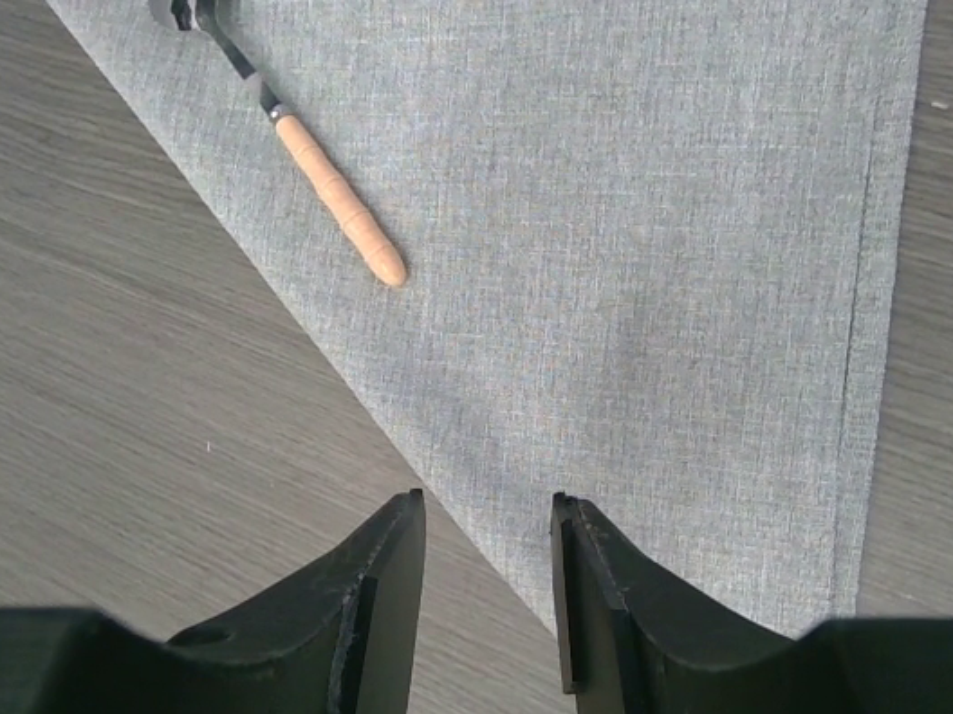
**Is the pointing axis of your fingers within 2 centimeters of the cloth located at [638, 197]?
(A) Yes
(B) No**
B

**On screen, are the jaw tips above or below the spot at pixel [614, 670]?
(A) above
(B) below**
A

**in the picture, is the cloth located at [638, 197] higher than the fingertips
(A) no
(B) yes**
B

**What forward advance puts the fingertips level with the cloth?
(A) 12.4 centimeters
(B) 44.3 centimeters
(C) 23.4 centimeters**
A

